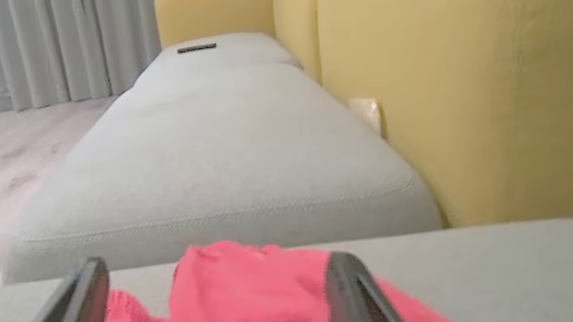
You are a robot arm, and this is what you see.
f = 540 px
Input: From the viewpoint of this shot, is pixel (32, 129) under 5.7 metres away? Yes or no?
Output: yes
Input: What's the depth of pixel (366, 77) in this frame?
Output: around 1.08 metres
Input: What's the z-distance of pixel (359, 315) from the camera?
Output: around 0.09 metres
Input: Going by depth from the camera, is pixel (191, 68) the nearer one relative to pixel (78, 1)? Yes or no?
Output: yes
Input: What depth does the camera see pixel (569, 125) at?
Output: around 0.59 metres
